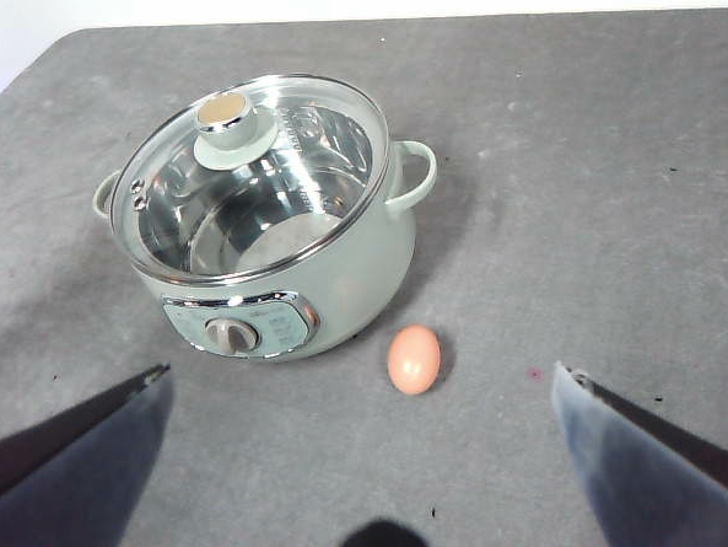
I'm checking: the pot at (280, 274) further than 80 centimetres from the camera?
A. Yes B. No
B. No
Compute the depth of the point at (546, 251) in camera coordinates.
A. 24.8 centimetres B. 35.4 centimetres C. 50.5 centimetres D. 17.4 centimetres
C. 50.5 centimetres
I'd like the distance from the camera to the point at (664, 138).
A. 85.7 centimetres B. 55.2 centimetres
B. 55.2 centimetres
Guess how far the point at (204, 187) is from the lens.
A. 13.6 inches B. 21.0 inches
B. 21.0 inches
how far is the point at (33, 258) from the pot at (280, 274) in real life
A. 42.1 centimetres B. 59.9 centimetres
A. 42.1 centimetres
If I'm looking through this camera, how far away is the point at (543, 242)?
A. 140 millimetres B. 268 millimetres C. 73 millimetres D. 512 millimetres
D. 512 millimetres
